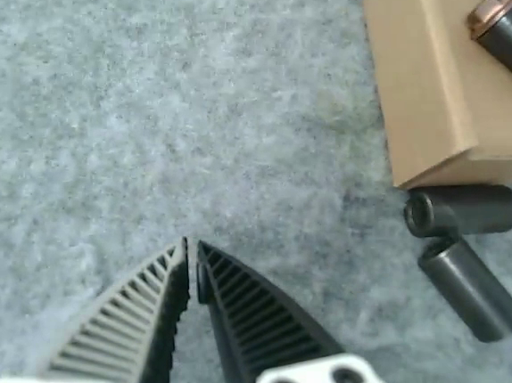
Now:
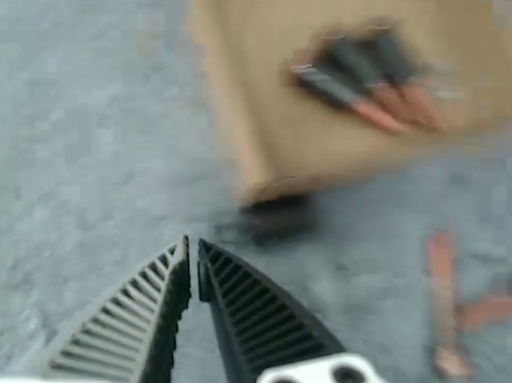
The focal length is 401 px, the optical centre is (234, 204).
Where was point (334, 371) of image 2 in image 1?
on the gripper
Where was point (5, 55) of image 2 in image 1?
out of view
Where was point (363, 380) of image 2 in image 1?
on the gripper
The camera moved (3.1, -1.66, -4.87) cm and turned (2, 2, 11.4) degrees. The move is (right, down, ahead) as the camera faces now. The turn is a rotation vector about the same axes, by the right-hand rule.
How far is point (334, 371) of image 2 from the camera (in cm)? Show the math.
Match in image 1: it moves with the camera, so can't triangulate
Depth by eye ≈ 7.8 cm
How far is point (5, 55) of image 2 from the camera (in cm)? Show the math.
Match in image 1: out of view, so can't triangulate
Depth by eye ≈ 22.9 cm
